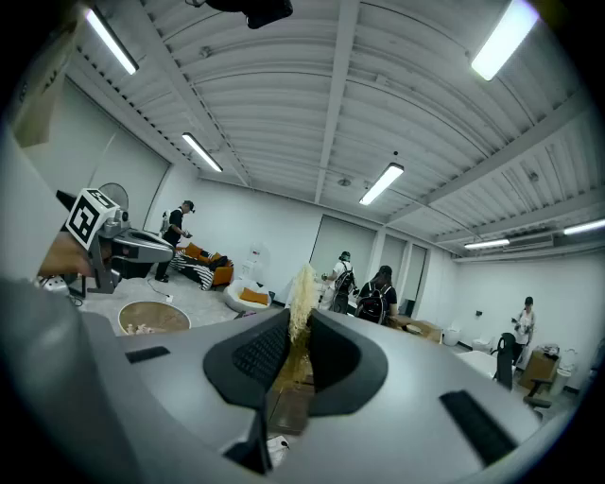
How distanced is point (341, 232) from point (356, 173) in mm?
1769

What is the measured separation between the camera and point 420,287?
3509mm

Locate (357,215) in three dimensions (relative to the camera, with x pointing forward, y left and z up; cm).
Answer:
(345.3, -135.5, 68.4)

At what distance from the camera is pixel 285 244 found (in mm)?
3531

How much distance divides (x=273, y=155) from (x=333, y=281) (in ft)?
8.583

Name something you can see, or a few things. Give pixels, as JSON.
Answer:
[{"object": "sponge", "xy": [303, 286]}]

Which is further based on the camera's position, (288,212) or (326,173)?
(288,212)

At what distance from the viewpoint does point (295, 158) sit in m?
2.295

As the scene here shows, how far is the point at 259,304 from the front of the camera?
257.2 cm

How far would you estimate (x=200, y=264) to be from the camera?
2920 mm

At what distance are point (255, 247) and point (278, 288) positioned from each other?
1.144 metres

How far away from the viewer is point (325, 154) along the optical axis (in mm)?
1803

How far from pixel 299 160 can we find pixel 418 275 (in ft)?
14.752

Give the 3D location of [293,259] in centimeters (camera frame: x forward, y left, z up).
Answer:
(348.3, 26.7, -43.2)

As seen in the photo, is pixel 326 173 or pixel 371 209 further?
pixel 371 209

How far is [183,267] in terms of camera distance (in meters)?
2.764

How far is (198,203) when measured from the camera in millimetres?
3624
